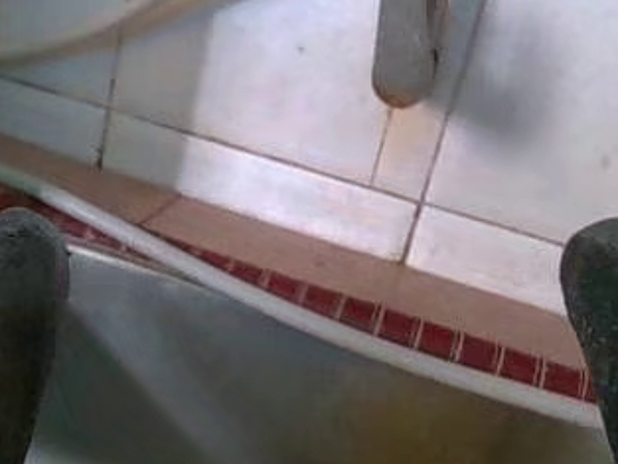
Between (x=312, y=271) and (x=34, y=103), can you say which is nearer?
(x=312, y=271)

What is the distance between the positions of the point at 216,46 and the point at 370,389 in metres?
0.20

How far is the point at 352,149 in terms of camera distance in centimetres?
43.8

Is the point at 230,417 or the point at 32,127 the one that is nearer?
the point at 230,417

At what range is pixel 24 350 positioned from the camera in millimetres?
81

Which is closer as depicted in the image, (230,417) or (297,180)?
(230,417)

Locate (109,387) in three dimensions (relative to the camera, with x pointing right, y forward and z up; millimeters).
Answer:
(-102, 402, -79)

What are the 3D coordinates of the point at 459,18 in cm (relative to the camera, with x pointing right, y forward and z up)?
(7.6, 40.4, 10.9)

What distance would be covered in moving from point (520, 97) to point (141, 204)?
0.21 meters

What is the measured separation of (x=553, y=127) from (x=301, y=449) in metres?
0.21

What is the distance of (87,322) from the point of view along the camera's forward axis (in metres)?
0.39

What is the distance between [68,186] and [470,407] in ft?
0.79

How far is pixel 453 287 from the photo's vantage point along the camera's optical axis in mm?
439

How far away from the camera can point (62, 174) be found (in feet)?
1.46

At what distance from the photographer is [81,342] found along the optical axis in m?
0.40

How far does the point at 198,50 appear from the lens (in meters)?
0.44

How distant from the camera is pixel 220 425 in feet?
1.30

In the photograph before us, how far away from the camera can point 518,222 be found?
0.43 metres

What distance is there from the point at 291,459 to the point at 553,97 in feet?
0.74

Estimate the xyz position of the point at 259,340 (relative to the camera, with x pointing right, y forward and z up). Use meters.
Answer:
(-0.024, 0.379, -0.051)

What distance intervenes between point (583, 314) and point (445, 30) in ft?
1.04
